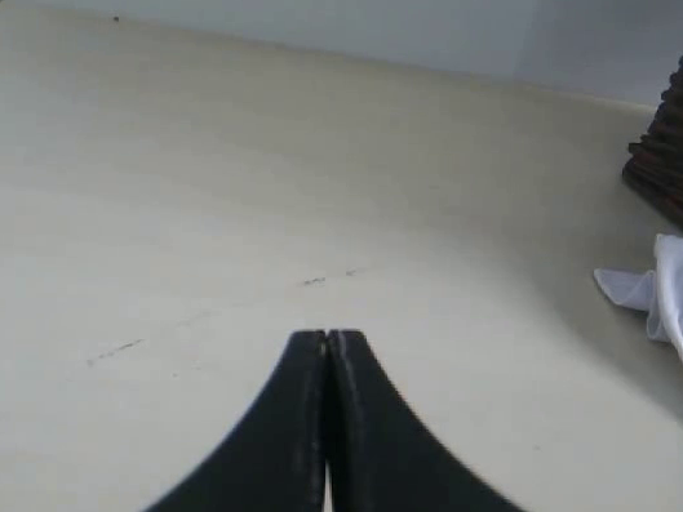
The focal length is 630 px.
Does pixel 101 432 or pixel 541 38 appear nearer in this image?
pixel 101 432

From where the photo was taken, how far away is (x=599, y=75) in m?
0.65

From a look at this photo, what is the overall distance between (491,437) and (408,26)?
0.44 metres

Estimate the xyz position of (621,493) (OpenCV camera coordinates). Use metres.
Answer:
(0.129, 0.109, 0.309)

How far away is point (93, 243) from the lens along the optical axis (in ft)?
1.25

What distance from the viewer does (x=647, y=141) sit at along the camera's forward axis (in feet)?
1.60

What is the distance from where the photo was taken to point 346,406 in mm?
90

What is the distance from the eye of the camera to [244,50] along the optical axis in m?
0.62

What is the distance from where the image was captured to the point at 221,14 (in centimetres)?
62.9

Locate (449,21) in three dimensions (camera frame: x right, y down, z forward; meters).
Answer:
(0.108, -0.233, 0.620)

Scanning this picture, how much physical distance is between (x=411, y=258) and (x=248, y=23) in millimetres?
352

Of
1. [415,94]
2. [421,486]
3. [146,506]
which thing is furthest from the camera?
[415,94]

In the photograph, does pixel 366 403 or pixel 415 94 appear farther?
pixel 415 94

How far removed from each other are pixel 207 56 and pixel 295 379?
1.852 feet

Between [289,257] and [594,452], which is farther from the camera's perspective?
[289,257]

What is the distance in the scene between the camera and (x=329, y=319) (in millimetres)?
363

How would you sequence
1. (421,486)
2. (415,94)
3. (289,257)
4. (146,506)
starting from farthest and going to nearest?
(415,94)
(289,257)
(146,506)
(421,486)

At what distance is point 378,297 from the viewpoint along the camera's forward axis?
38.3 centimetres

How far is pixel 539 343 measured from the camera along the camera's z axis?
14.77 inches

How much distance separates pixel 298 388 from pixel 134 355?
0.25 metres

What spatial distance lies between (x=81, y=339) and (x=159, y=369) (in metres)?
0.04

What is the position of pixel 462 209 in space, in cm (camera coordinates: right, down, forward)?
(8.9, -3.4, 46.8)

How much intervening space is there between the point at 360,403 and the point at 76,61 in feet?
1.83
